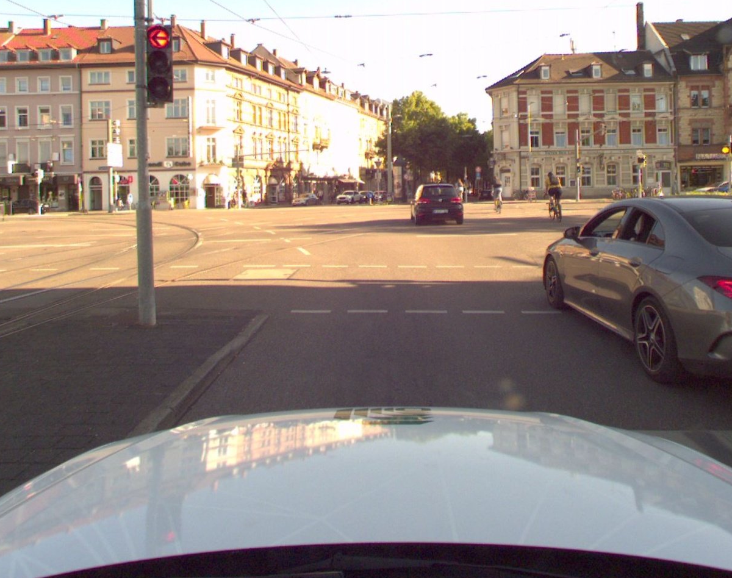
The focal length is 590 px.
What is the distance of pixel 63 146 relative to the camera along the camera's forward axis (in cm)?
5767

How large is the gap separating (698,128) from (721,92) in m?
3.90

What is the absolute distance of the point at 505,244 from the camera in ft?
46.9

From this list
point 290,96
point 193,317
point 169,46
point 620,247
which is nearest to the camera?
point 620,247

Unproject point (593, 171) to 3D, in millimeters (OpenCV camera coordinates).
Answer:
(22215, -11299, 56134)

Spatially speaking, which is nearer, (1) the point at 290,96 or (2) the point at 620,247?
(2) the point at 620,247

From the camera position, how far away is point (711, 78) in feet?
177

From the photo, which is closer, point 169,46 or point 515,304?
point 169,46

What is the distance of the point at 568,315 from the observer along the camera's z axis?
6950mm

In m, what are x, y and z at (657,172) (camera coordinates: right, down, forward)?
(28.18, -11.12, 55.43)

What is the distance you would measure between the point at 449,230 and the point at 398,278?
939 centimetres

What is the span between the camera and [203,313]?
7.07 m

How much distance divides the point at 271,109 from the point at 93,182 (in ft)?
69.0

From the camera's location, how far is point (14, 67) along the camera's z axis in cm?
5563

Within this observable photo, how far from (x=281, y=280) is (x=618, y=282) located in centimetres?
529

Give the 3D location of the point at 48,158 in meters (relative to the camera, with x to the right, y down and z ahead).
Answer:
(-31.19, -12.77, 57.50)

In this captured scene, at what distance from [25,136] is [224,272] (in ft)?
191

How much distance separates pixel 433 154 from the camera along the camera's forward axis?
67.0 metres

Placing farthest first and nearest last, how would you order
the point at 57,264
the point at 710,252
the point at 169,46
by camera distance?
1. the point at 57,264
2. the point at 169,46
3. the point at 710,252

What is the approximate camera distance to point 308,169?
77.3m

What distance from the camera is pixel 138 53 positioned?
604cm

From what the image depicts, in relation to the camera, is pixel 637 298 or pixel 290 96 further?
pixel 290 96

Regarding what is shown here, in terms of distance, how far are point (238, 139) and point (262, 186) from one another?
23.8 feet
